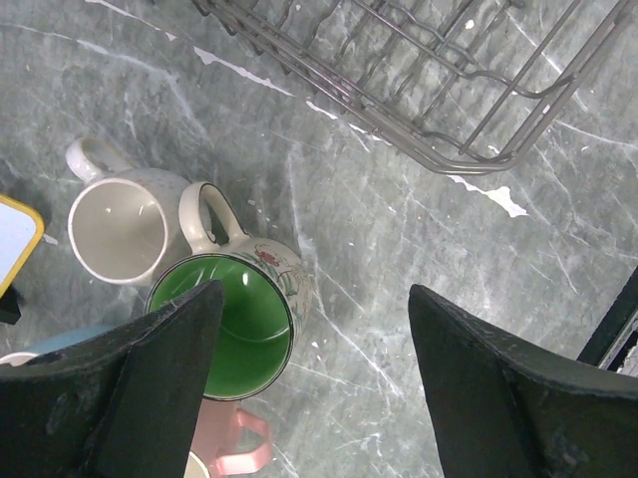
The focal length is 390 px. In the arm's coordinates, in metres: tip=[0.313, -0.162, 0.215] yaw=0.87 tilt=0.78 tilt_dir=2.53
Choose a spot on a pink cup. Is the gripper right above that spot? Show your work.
Pink cup: pixel (213, 458)
Spot straight below the gripper: (344, 241)
Offset right in the picture ≈ -0.088 m
Offset up in the picture ≈ -0.148 m
Picture right, in the arm's axes = (cos(yaw), sin(yaw)) = (cos(0.87), sin(0.87)) = (0.645, 0.764)
Picture up, in the arm's axes = (-sin(yaw), cos(yaw)) = (-0.764, 0.645)
Move = offset right · picture right + offset up · picture up = -0.088 · (0.645, 0.764) + (-0.148) · (-0.764, 0.645) = (0.056, -0.163) m
Target = tip + move = (0.313, -0.162) + (0.056, -0.163) = (0.369, -0.325) m
Length of the move = √(0.056² + (-0.163)²) = 0.172 m
Lined up (within 0.02 m)? 0.172 ≥ 0.02, so no
